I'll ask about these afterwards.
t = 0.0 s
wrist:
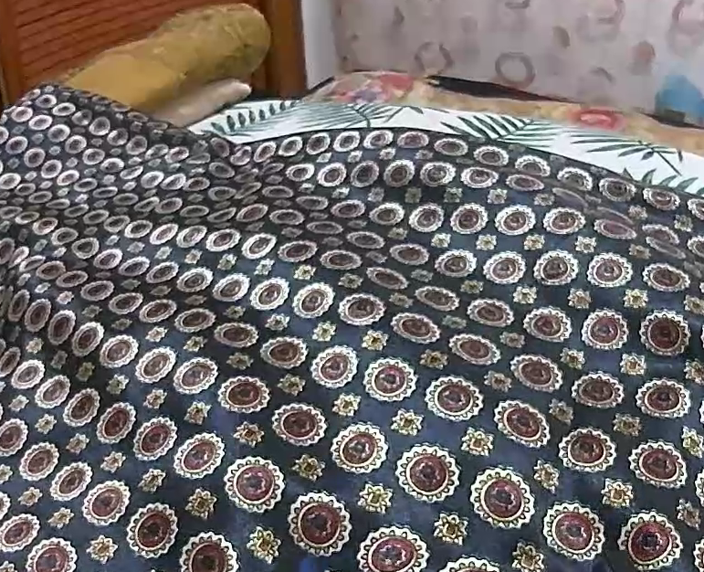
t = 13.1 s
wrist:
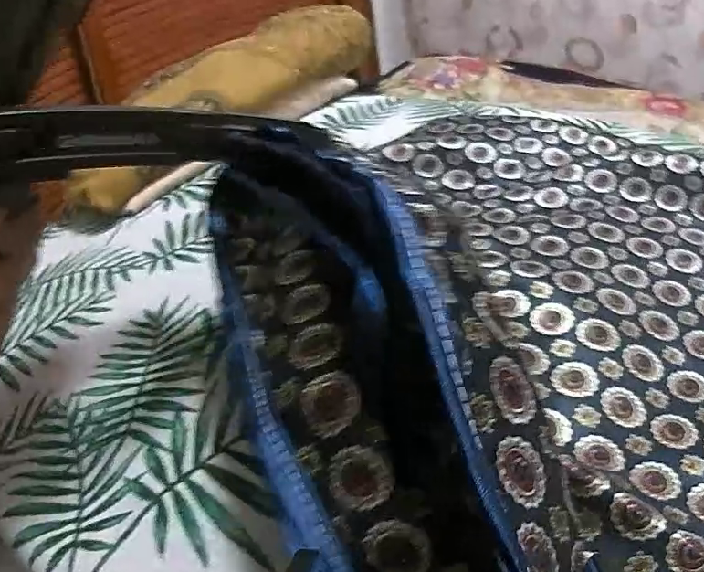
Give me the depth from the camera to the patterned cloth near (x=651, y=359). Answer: Maybe 18.0 cm.
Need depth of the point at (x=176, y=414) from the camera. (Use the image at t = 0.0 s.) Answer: Looks like 15.4 cm.
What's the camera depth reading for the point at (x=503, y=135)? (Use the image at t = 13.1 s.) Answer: Roughly 32.8 cm from the viewpoint.
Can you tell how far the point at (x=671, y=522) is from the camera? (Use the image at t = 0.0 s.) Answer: It's about 10.4 cm away.
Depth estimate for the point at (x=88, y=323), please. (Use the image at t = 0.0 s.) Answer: I'd say 19.7 cm.
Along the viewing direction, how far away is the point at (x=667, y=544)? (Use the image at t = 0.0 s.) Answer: That's 10.0 cm.
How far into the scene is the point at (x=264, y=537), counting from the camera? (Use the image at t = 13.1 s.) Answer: It's roughly 16.2 cm from the lens.
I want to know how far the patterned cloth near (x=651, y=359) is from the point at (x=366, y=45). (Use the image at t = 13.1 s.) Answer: 46.3 cm
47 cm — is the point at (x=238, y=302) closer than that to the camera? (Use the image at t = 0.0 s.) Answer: yes
